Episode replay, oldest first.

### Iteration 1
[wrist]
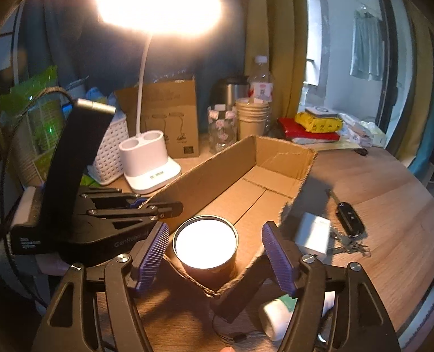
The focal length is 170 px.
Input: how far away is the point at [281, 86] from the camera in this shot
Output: ~43.0 cm
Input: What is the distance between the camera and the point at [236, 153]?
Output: ~29.0 cm

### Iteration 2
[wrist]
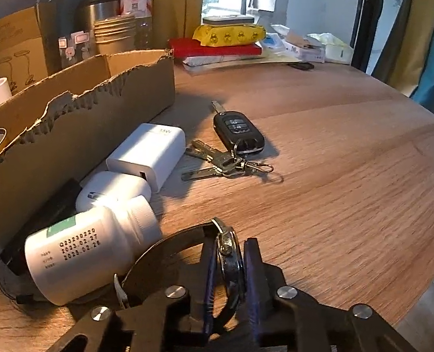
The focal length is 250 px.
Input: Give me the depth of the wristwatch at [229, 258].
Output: ~10.7 cm
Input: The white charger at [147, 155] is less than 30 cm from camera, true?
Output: yep
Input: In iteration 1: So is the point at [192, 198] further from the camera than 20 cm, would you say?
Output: yep

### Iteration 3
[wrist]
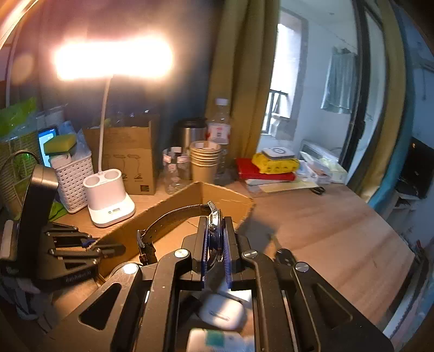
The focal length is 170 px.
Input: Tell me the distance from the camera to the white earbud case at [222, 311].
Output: ~15.6 cm

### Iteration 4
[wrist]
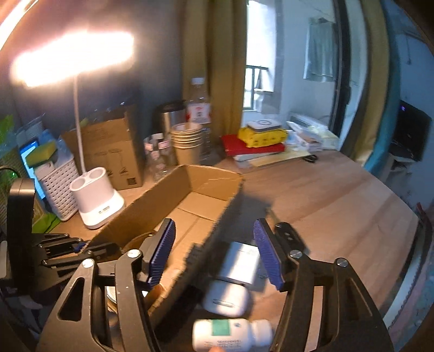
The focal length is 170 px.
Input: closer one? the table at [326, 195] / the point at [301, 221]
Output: the point at [301, 221]
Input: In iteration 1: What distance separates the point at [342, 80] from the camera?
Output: ~163.0 cm
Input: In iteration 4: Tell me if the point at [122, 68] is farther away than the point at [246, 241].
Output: yep
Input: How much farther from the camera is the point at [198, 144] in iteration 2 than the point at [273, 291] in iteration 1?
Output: 7.8 cm
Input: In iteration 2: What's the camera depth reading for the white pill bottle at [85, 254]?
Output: ~10.4 cm
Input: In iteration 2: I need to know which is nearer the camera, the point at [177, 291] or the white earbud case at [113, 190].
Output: the point at [177, 291]
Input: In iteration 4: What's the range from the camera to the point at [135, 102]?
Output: ~35.5 cm
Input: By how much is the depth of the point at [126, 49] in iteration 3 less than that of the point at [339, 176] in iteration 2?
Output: 7.2 cm
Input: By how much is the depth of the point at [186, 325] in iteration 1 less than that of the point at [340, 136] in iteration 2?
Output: 13.3 cm
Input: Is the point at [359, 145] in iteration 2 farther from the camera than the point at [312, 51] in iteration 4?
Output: nope
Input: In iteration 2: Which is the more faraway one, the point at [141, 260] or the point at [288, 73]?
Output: the point at [288, 73]
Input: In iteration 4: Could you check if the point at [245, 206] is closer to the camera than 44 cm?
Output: yep
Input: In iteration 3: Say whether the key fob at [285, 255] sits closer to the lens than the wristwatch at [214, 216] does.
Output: nope
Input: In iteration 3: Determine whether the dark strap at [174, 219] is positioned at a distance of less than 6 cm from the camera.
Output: nope
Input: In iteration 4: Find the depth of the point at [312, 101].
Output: ~200.1 cm
